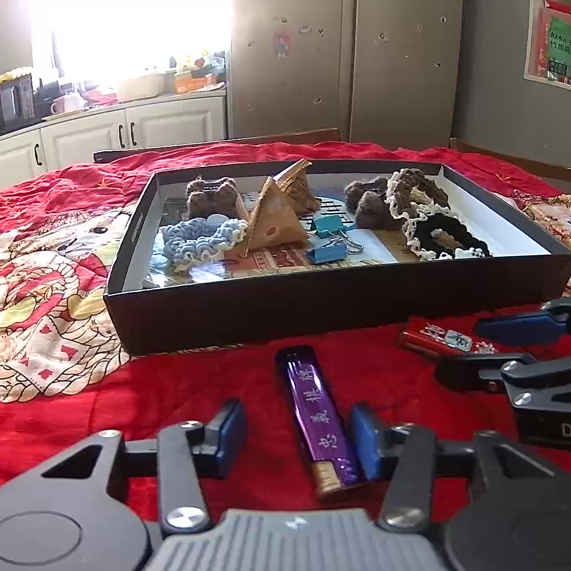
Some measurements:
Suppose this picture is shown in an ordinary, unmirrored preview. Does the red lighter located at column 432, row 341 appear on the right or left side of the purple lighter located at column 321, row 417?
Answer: right
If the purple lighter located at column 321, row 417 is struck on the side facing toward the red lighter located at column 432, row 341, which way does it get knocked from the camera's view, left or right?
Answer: left
